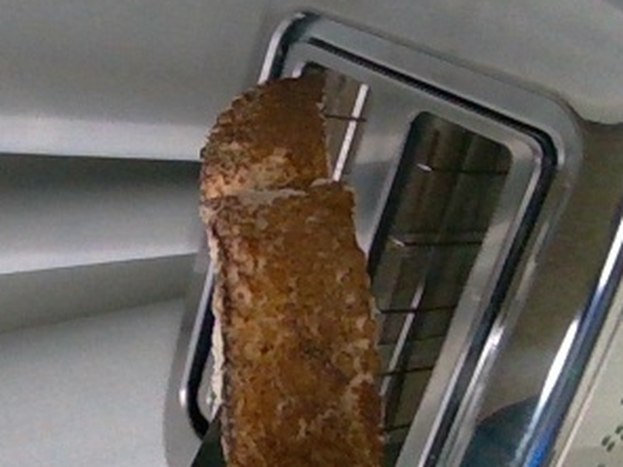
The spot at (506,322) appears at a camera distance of 21.7cm.
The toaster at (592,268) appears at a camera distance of 20.4cm.
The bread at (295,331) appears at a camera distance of 7.7cm.
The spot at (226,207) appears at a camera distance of 8.2cm.
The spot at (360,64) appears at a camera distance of 25.2cm.
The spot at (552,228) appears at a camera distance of 20.8cm.
